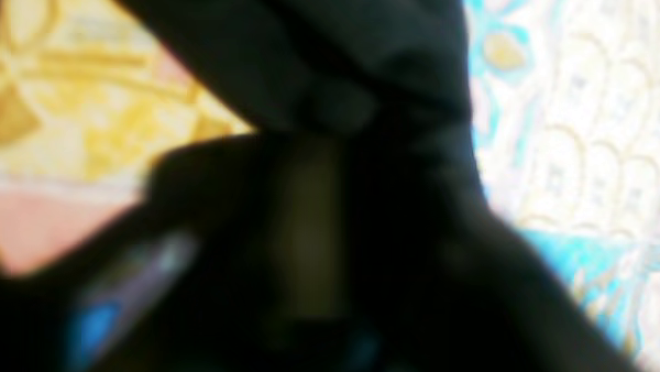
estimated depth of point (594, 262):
9 inches
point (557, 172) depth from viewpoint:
8 inches
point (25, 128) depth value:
3 inches
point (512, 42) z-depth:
7 inches
